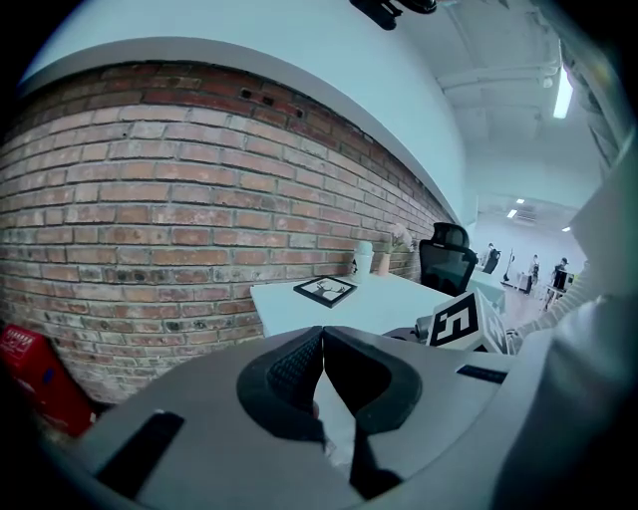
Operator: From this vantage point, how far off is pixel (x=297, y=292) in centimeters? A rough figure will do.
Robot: 48cm from the camera.
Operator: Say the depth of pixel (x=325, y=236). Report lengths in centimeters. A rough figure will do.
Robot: About 60cm.
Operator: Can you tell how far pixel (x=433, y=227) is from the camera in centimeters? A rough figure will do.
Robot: Estimated at 136cm.
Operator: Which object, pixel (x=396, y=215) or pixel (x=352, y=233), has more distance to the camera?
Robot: Pixel (x=396, y=215) is further.
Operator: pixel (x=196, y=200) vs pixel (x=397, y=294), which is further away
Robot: I think pixel (x=397, y=294).
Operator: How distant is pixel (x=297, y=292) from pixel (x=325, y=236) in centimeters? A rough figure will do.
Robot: It's about 25cm.
